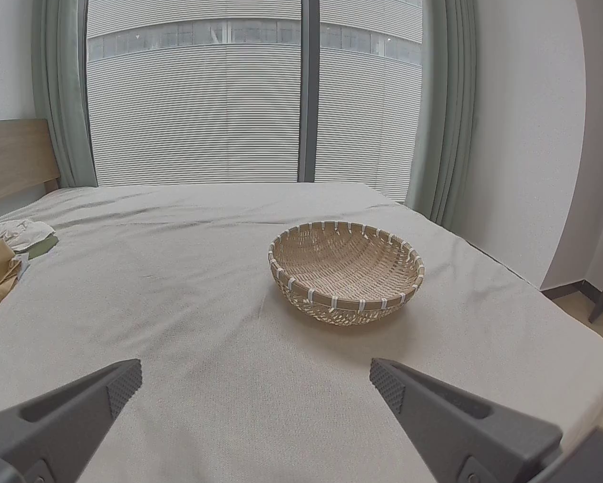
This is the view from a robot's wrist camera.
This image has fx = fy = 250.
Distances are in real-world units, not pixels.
The distance separating the spot at pixel (189, 417) and the spot at pixel (478, 178) is roughly 1877 millimetres.
From where the picture was taken, the spot at pixel (189, 417) is about 215 millimetres away.
The depth of the spot at pixel (480, 240) exceeds that of the spot at pixel (452, 295) by 978 millimetres.
The estimated distance from the spot at pixel (452, 295) to the spot at pixel (113, 325) is 638 millimetres.
Comparing the spot at pixel (282, 172) and the spot at pixel (113, 325), the more distant object is the spot at pixel (282, 172).
Comparing the spot at pixel (478, 178) and the spot at pixel (228, 243), the smaller distance from the camera belongs to the spot at pixel (228, 243).
The segment joining the spot at pixel (228, 243) and the spot at pixel (282, 172) has a length of 1048 millimetres.
